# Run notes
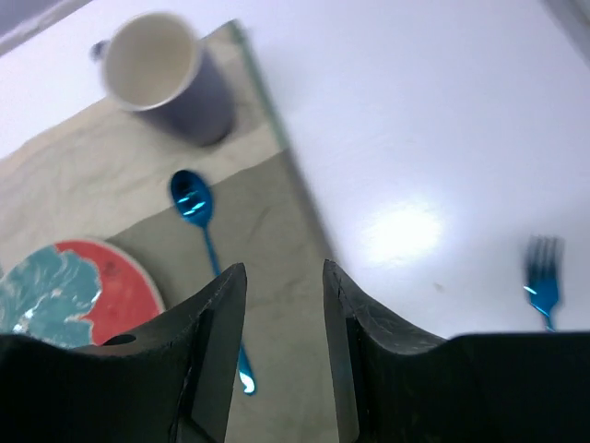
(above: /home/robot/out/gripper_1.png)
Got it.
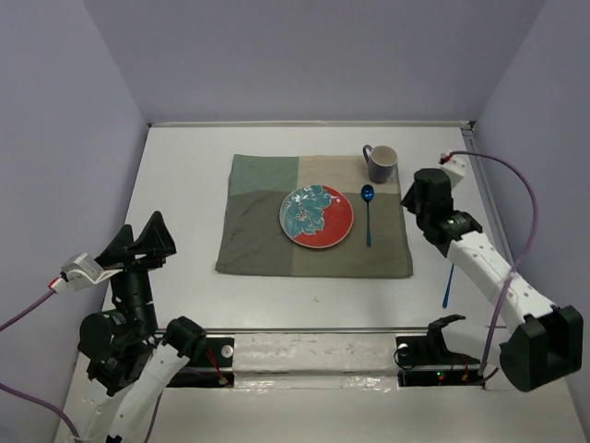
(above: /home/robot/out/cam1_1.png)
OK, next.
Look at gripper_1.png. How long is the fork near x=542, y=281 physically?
6.0 centimetres
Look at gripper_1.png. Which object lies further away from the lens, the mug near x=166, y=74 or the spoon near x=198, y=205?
the spoon
